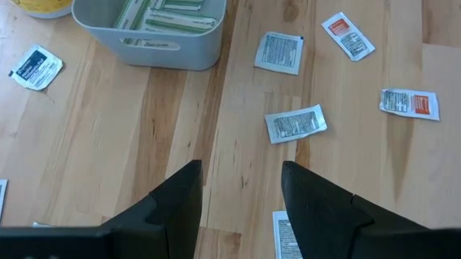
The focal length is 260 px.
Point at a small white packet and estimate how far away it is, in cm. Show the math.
Pixel: (340, 28)
Edges: (330, 17), (365, 56)
Size in pixels = √((365 − 330)² + (56 − 17)²) = 52 px
True size ≈ 6.3 cm
Distance from the camera = focal length × true size / size in pixels = 260 × 6.3 / 52 = 31.5 cm
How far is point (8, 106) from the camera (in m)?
0.303
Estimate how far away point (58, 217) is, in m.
0.271
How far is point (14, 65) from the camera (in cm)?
31.5
